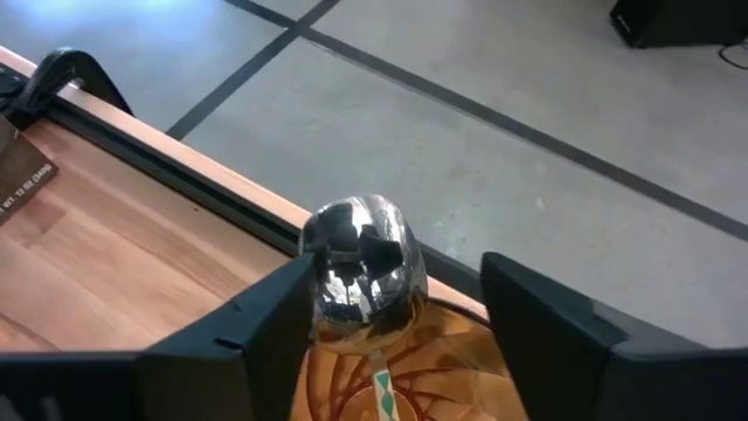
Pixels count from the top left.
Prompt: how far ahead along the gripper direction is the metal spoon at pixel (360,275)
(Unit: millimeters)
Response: The metal spoon at pixel (360,275) is 7 millimeters ahead.

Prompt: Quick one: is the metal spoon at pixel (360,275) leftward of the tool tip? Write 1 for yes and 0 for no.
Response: 1

